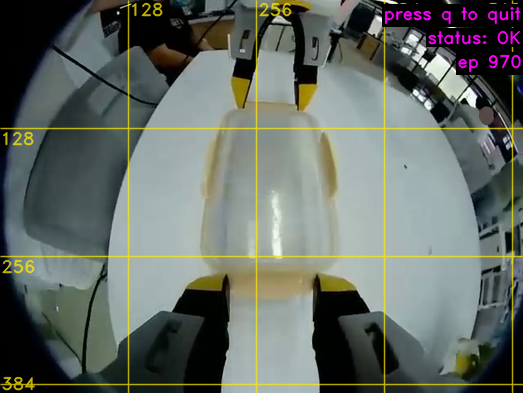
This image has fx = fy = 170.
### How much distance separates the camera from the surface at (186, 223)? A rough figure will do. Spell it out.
two hundred sixteen millimetres

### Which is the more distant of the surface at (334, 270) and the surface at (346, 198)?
the surface at (346, 198)

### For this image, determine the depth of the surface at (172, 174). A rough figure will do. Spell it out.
two hundred forty millimetres

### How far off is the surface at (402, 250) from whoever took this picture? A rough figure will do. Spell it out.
two hundred thirty-four millimetres

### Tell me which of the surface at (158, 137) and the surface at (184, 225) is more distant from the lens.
the surface at (158, 137)

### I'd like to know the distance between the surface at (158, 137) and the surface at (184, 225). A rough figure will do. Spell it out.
one hundred eighty-five millimetres

